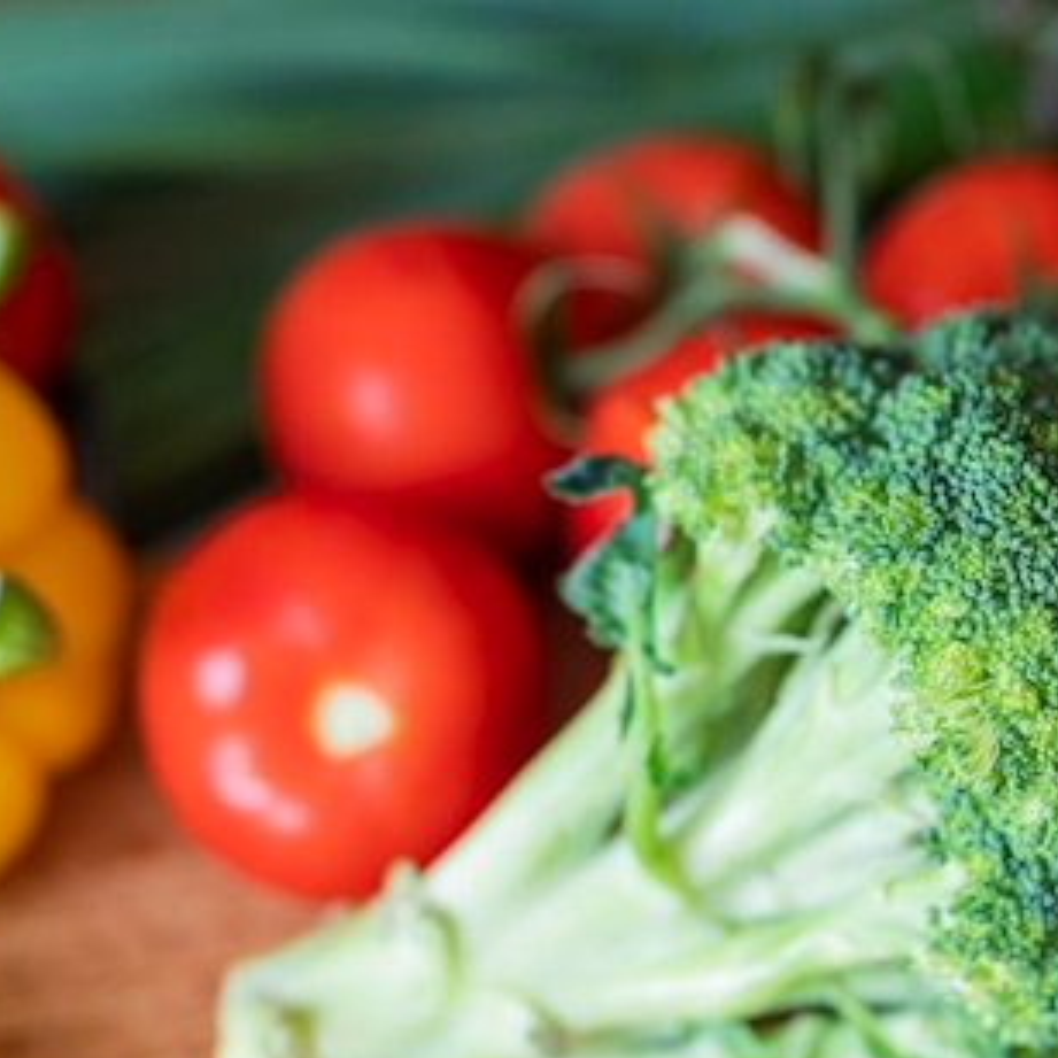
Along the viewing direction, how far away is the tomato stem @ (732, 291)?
Approximately 0.667 m

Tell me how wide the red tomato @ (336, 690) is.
Approximately 0.070 m

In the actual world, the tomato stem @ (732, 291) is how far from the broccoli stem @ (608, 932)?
Approximately 0.149 m

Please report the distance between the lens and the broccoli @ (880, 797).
Approximately 0.542 m

